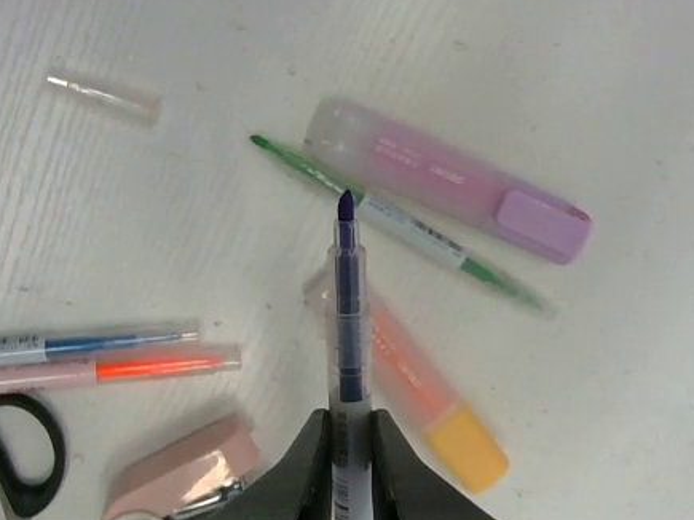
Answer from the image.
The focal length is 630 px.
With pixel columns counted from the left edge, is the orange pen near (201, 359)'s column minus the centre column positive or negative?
negative
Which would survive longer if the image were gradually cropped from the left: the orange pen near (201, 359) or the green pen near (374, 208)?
the green pen
